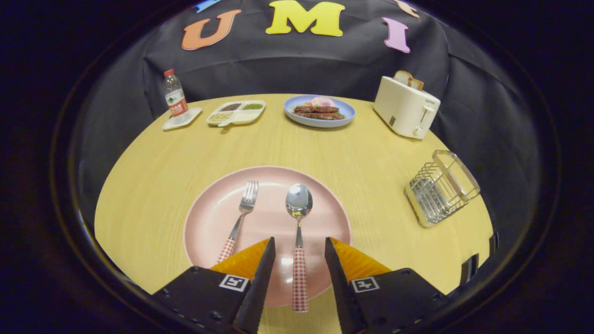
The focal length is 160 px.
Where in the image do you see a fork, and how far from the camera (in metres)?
[243,210], 0.198 metres

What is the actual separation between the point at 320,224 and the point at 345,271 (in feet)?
0.366

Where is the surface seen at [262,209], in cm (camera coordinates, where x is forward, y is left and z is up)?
(20.4, 4.8, -6.5)

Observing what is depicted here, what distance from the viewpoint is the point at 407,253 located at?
0.507 feet

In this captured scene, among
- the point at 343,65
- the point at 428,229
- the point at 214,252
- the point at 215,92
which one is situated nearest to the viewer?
the point at 214,252

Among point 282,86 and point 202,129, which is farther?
point 282,86

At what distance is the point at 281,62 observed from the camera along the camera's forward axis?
0.541 meters

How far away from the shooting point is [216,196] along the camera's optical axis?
0.660ft

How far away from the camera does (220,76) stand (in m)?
0.552

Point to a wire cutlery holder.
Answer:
[442, 187]

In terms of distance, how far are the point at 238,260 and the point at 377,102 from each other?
0.611 meters

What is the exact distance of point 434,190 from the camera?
0.210 m

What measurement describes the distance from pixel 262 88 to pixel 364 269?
2.541ft

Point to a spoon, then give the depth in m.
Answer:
(298, 209), 0.203 m

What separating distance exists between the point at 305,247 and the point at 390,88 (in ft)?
1.706

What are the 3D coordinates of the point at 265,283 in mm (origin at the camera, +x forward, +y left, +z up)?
(78, 24, -92)

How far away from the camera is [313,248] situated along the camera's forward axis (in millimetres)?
163

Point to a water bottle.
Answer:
(175, 97)

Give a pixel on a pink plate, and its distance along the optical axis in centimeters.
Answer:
(209, 223), 17.6 centimeters

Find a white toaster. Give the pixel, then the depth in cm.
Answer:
(404, 107), 32.2 cm

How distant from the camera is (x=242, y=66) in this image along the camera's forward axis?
21.10 inches

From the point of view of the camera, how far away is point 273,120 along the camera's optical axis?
399 mm

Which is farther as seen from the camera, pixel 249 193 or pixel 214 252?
pixel 249 193
